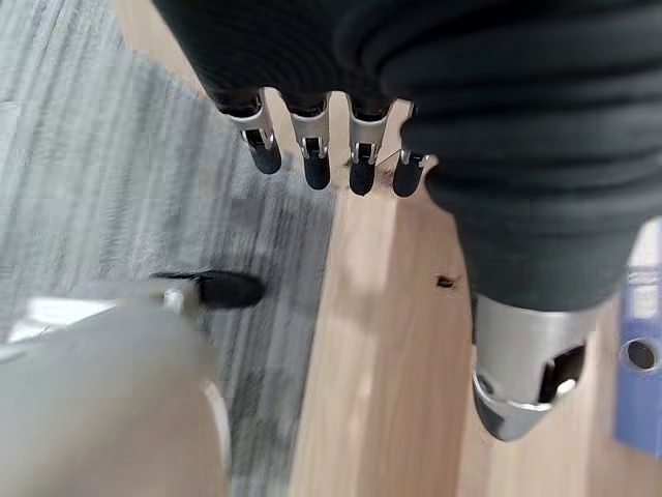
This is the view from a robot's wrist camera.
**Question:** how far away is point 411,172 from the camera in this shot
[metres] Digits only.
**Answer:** 0.157

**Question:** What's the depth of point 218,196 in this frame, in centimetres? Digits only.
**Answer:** 57.9

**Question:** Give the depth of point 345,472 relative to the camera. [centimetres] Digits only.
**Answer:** 57.2

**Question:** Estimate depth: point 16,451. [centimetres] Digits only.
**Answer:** 8.1

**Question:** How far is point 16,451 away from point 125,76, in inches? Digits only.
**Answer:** 25.1

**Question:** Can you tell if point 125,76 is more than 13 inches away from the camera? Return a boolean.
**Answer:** true

